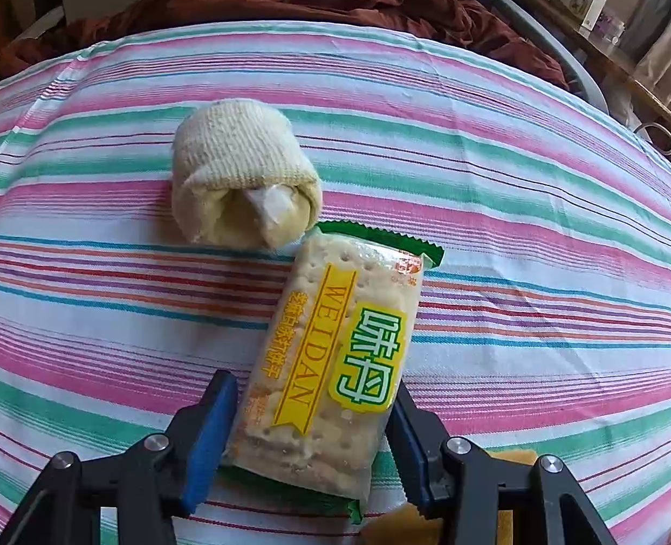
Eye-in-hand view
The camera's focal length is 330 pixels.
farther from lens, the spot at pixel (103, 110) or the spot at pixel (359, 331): the spot at pixel (103, 110)
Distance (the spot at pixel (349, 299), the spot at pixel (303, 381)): 3.2 centimeters
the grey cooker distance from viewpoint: grey cooker not found
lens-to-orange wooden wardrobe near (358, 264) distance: not visible
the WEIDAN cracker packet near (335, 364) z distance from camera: 10.2 centimeters
